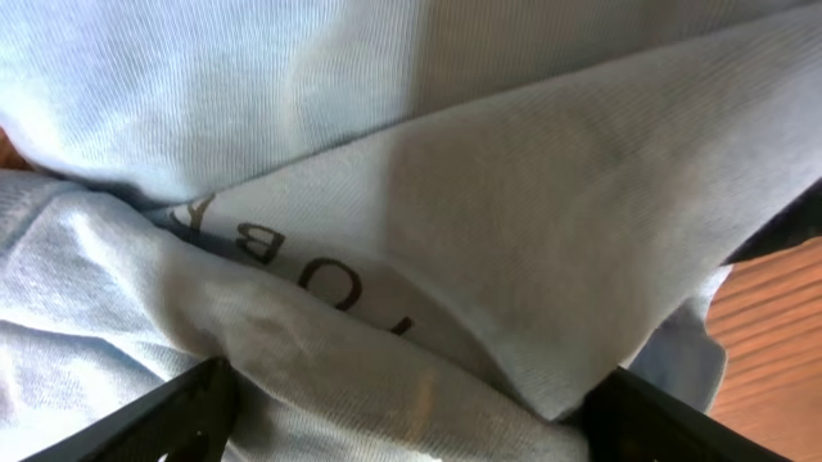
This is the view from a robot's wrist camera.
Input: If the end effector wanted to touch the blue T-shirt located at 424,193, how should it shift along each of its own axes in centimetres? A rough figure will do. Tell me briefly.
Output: Roughly 0 centimeters right, 4 centimeters up and 1 centimeter forward.
